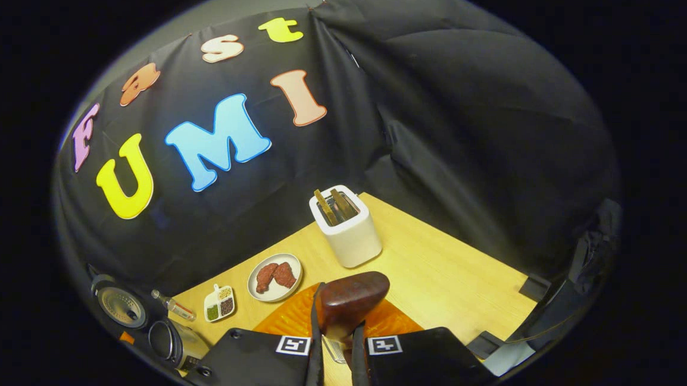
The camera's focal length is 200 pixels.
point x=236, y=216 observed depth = 26.5 in
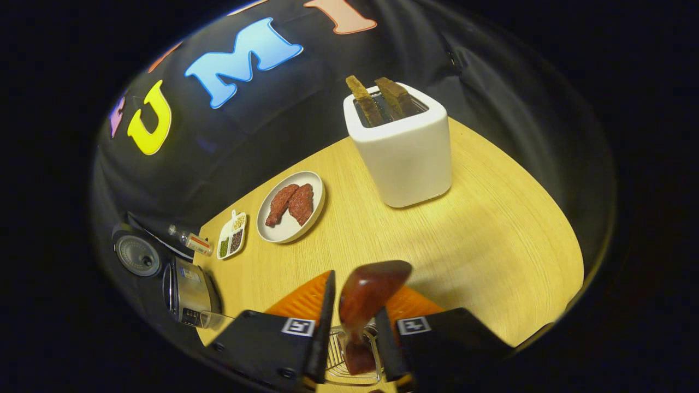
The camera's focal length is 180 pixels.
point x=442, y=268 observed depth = 7.6 in
